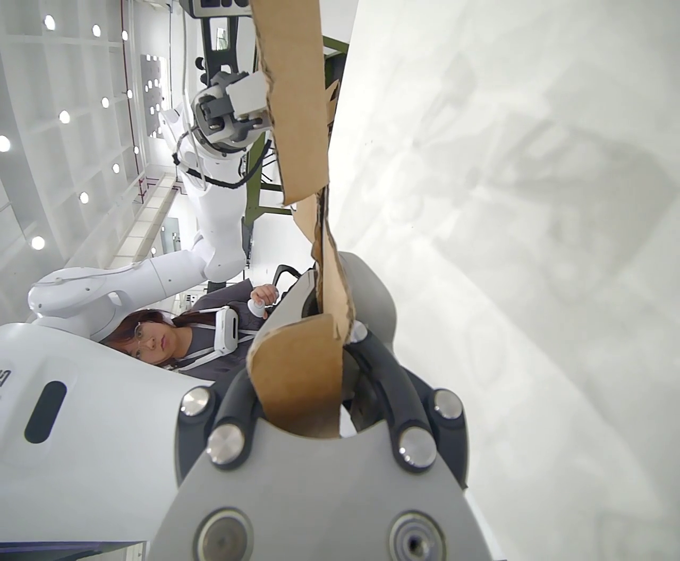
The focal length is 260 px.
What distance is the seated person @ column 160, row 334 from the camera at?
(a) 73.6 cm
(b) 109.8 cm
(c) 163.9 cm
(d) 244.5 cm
a
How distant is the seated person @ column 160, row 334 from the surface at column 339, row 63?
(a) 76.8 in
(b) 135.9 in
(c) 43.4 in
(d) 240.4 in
c
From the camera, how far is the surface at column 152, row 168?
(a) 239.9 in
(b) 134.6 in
a
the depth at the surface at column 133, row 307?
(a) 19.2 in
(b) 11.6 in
a
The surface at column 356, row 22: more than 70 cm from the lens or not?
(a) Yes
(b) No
b
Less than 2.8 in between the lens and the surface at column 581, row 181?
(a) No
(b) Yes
a
